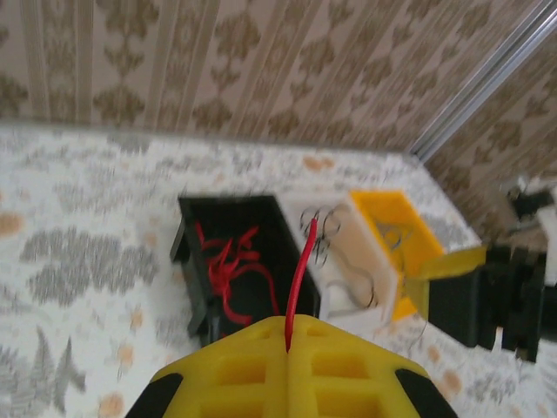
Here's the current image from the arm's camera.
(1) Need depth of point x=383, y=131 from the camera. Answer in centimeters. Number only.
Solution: 77.6
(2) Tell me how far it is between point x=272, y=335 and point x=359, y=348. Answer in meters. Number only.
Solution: 0.020
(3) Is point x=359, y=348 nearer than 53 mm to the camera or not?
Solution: No.
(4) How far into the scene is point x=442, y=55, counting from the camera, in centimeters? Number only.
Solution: 65.0
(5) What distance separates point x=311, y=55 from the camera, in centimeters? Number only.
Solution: 54.1
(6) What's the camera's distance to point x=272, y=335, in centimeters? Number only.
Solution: 8.0
